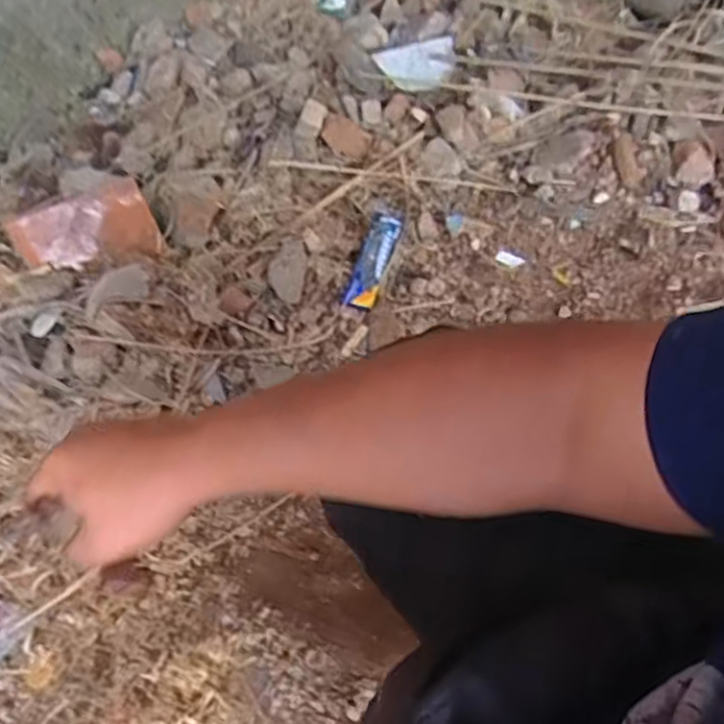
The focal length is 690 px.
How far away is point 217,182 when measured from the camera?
3.732 ft

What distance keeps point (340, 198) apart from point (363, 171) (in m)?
0.07

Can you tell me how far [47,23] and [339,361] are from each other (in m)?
0.88

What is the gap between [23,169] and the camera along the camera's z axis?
125.3 centimetres

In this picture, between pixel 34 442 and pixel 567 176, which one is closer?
pixel 34 442

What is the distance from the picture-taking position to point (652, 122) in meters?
1.14

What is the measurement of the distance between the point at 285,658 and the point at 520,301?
1.914ft

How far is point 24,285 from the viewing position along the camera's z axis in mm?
1030

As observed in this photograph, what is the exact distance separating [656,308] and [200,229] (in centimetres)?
69.4

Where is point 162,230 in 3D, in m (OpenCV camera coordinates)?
(-0.313, -0.206, 1.092)

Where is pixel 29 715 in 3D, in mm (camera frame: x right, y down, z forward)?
(-370, 393, 772)

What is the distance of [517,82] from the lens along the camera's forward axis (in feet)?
4.09

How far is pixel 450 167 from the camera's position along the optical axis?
117.5cm

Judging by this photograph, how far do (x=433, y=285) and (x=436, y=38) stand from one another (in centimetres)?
60.9

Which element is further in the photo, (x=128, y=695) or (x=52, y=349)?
(x=52, y=349)

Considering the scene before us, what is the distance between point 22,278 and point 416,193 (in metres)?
0.63

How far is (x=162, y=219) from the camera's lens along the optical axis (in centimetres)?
109.3

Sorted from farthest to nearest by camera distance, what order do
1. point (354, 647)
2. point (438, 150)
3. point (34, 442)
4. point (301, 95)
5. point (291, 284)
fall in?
point (301, 95)
point (438, 150)
point (291, 284)
point (34, 442)
point (354, 647)

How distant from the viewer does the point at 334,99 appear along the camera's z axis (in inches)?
49.81

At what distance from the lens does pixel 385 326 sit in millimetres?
1009

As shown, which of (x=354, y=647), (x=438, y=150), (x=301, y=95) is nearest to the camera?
(x=354, y=647)

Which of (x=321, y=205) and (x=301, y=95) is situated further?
(x=301, y=95)

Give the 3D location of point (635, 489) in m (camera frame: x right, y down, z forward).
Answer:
(0.136, 0.063, 0.345)
